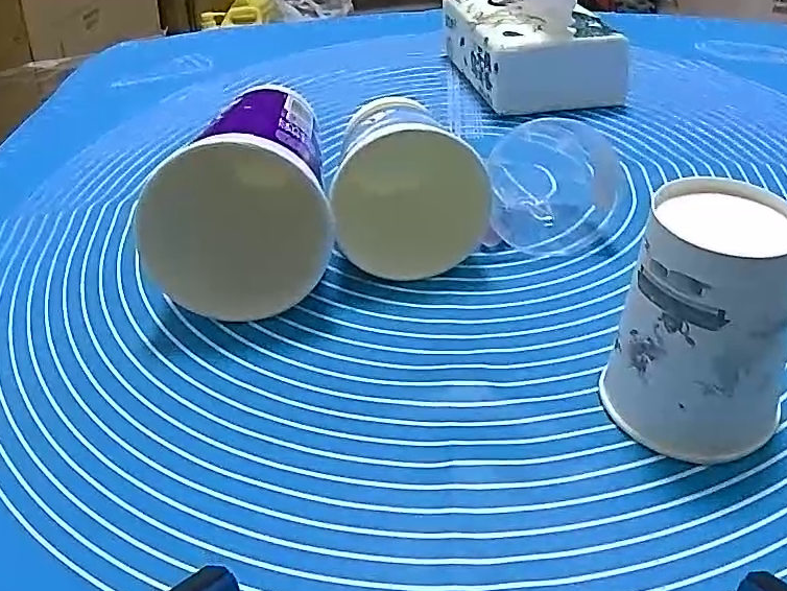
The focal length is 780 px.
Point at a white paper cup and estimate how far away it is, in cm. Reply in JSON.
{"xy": [696, 365], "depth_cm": 23.6}
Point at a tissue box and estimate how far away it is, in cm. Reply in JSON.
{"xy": [528, 69], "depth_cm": 44.0}
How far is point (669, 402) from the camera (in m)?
0.25
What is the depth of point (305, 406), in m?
0.28
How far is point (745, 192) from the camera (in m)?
0.24
